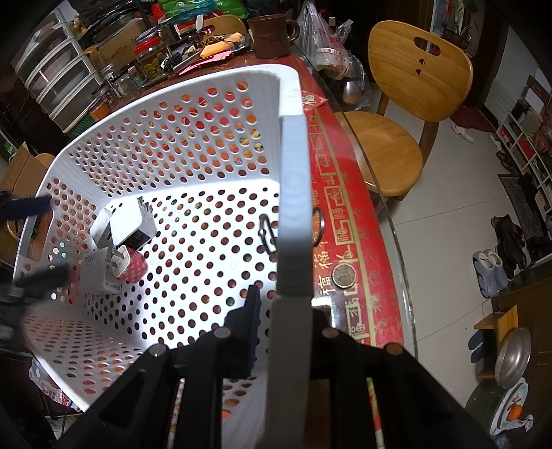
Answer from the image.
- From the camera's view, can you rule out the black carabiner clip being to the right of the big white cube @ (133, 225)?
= no
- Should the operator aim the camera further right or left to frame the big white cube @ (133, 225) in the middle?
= left
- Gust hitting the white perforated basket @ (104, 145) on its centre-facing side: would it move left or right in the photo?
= left
